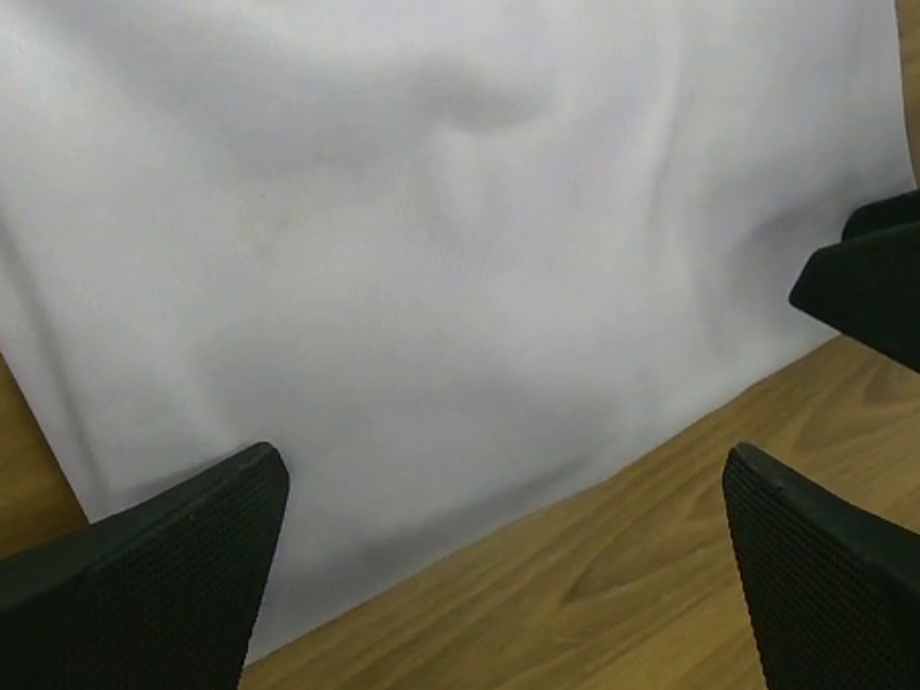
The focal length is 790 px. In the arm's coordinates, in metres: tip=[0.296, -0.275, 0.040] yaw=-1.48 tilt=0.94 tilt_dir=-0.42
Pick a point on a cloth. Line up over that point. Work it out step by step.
Cloth: at (434, 180)
Where the gripper would land: (431, 438)
Offset right in the picture ≈ 0.001 m
Offset up in the picture ≈ 0.055 m
Picture right, in the arm's axes = (cos(yaw), sin(yaw)) = (cos(-1.48), sin(-1.48)) = (0.091, -0.996)
Picture up, in the arm's axes = (-sin(yaw), cos(yaw)) = (0.996, 0.091)
Move = offset right × picture right + offset up × picture up = 0.001 × (0.091, -0.996) + 0.055 × (0.996, 0.091) = (0.055, 0.004) m
Target = tip + move = (0.296, -0.275) + (0.055, 0.004) = (0.351, -0.271) m
Distance to move = √(0.055² + 0.004²) = 0.055 m
Lined up before moving (within 0.02 m)? 0.055 ≥ 0.02, so no
